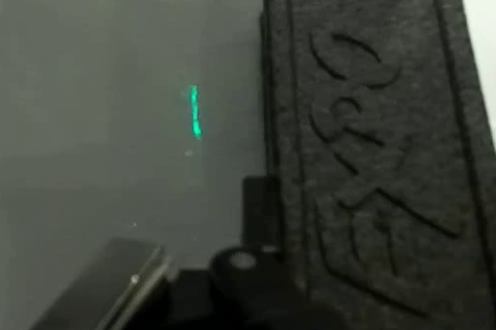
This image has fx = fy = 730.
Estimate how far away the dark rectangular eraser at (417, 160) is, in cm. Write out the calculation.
Actual size ≈ 5.0 cm
Edge pixels: (277, 190), (493, 145)
Size in pixels = √((493 - 277)² + (190 - 145)²) = 221 px
Distance = focal length × actual size / size in pixels = 730 × 5.0 / 221 = 16.5 cm
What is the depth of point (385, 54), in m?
0.176
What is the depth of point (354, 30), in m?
0.180
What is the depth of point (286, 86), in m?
0.169
